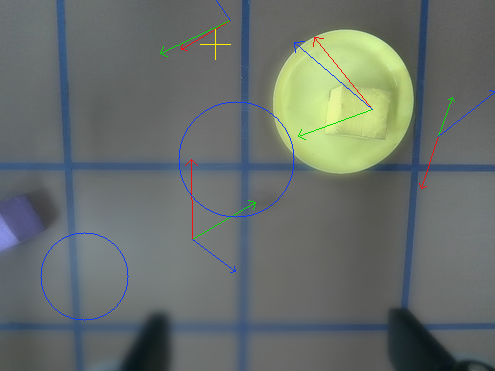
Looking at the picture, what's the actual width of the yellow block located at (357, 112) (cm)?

8.0 cm

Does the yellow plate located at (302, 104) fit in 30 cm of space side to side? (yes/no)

Yes

